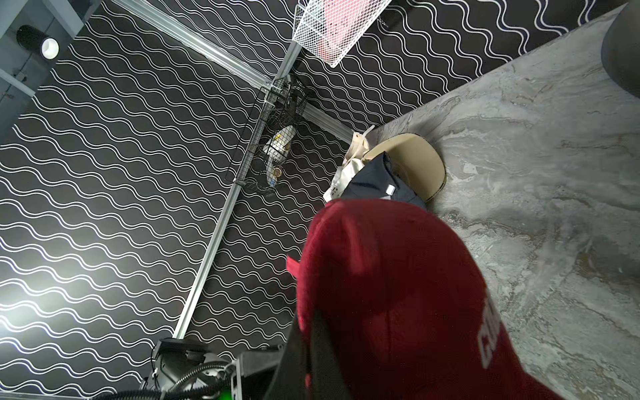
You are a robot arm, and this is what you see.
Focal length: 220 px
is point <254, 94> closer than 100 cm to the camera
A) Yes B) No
A
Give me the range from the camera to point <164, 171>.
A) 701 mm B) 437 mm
A
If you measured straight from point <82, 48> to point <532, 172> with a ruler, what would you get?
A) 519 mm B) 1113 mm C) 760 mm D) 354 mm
B
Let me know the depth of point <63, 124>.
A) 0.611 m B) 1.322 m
A
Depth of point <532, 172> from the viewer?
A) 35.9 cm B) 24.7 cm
A
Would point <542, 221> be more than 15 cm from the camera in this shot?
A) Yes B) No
A
